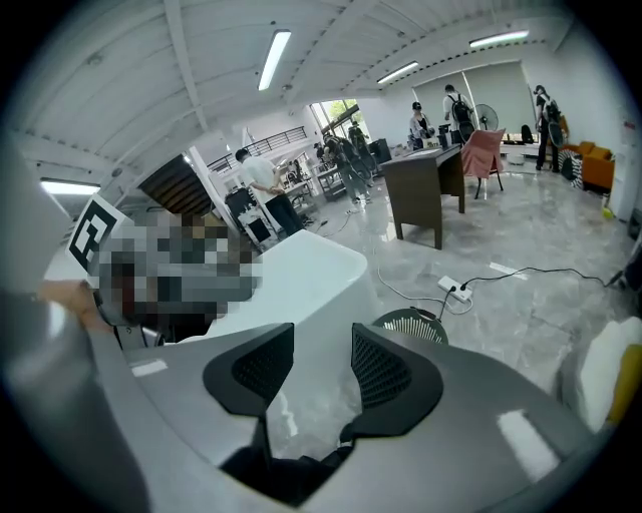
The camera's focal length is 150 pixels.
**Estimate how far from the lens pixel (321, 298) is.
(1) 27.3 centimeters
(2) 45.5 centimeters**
2

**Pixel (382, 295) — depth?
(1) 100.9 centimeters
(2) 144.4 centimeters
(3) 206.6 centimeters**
1

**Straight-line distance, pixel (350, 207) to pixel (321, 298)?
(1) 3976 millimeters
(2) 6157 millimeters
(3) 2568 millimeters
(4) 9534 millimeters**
3

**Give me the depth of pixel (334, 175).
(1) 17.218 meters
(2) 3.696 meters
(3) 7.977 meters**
2

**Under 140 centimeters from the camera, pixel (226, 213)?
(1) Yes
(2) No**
2

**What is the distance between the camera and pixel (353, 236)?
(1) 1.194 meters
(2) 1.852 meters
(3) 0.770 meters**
2

